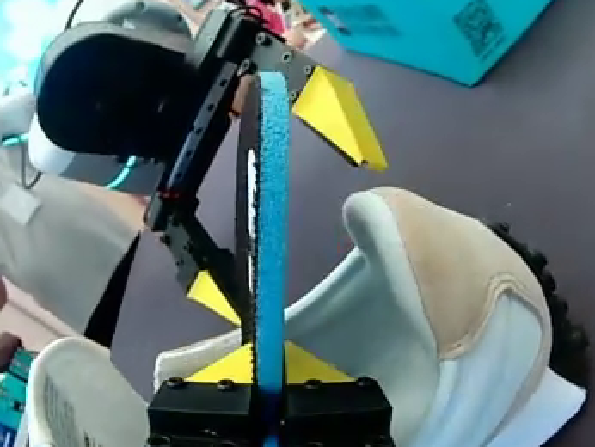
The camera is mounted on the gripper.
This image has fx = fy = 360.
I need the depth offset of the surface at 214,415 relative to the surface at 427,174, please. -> about -19.4 cm
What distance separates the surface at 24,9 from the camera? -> about 96.2 cm
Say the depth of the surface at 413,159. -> about 28.3 cm
